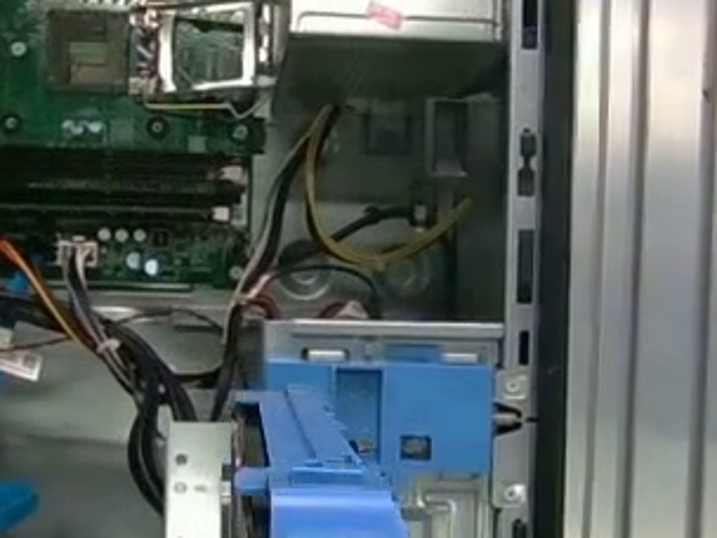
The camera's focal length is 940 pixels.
Which is farther from the spot the photo was taken from, the spot at <437, 53> or the spot at <88, 414>?
the spot at <88, 414>

Depth to the spot at <222, 451>, please.
335 millimeters

How far off is the spot at <347, 515> from whoever took this picture?
126 millimeters

At what distance from the camera does the spot at <345, 220> appear?
498 millimeters

